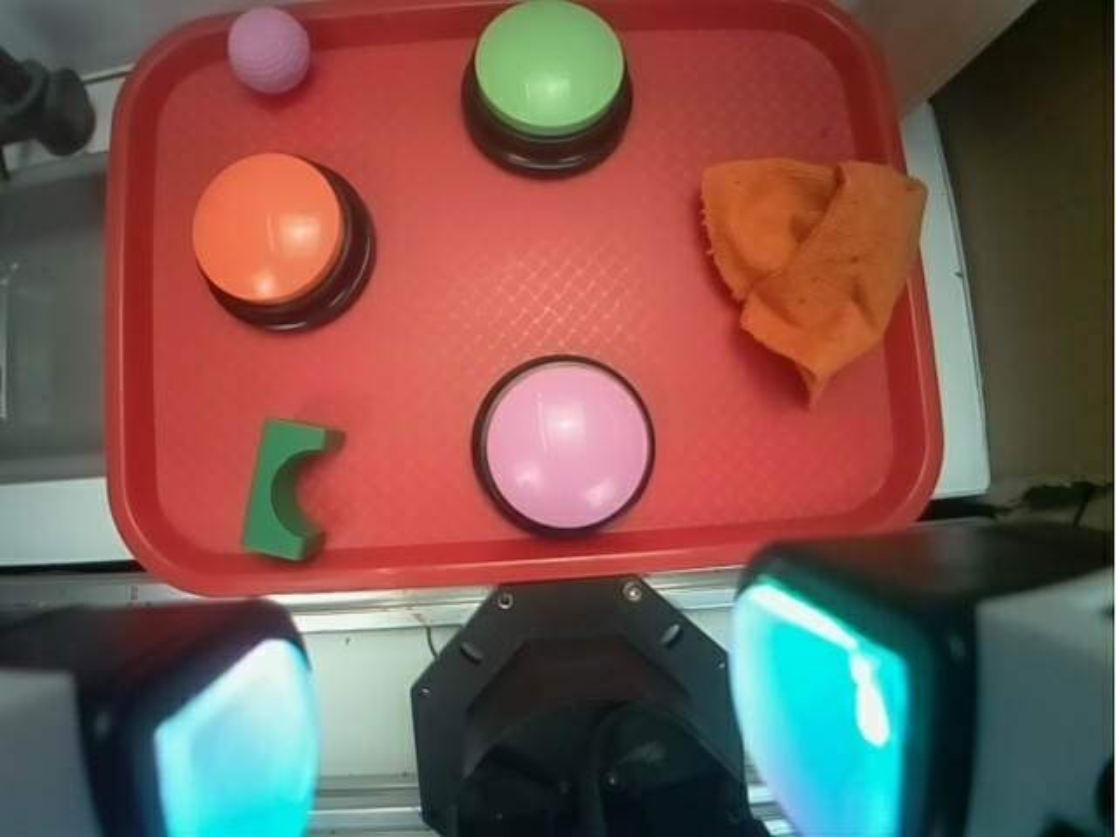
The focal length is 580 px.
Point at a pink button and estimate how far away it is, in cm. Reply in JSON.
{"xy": [565, 447], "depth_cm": 25.4}
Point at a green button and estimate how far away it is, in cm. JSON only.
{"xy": [550, 68], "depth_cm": 26.3}
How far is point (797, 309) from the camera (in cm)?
25.3
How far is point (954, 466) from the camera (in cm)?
29.8
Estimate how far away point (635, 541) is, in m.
0.278
